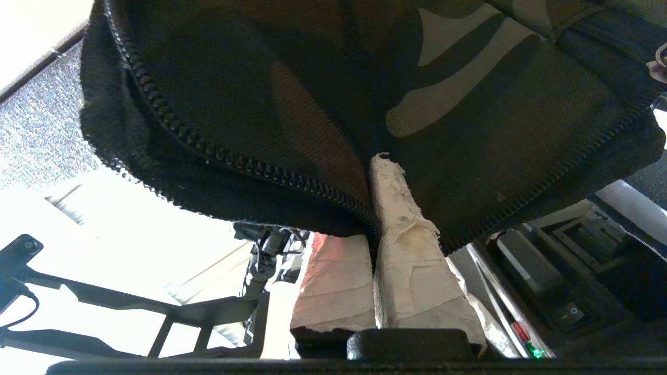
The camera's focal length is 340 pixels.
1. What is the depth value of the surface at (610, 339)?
The depth is 29.2 cm.
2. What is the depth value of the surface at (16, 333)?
The depth is 35.2 cm.
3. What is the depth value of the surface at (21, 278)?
The depth is 38.0 cm.
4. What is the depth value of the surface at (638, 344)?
The depth is 28.4 cm.
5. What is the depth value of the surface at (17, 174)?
The depth is 71.8 cm.
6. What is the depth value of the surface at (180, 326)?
The depth is 44.9 cm.
